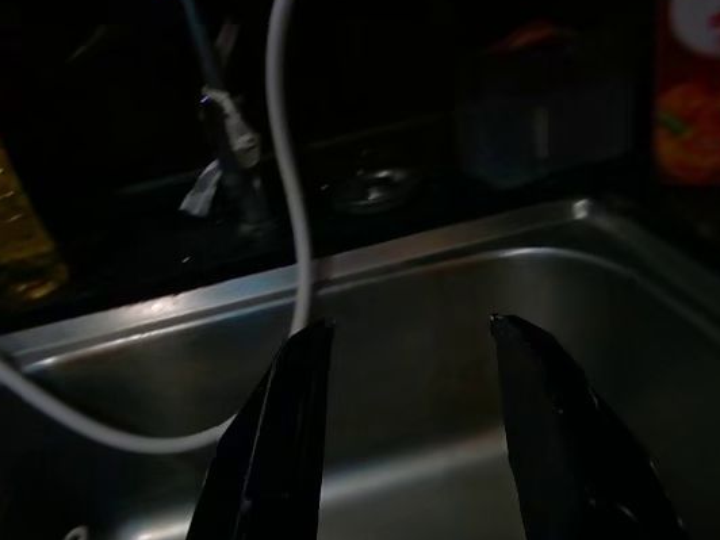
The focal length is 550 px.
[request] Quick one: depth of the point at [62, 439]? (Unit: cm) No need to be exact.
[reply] 42 cm
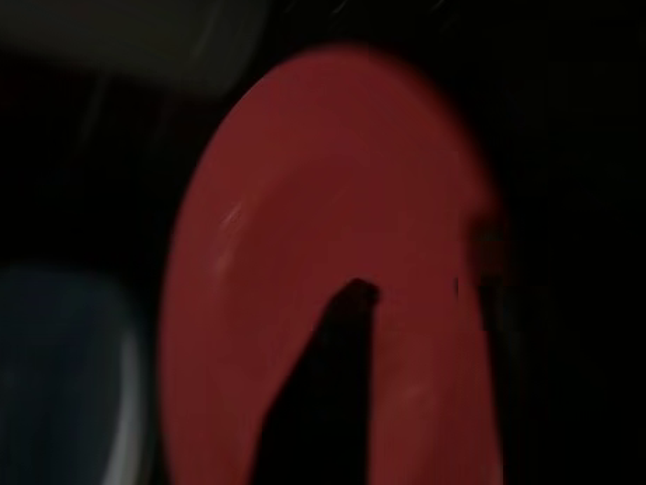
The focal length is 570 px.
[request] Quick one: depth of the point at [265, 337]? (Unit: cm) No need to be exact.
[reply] 24 cm
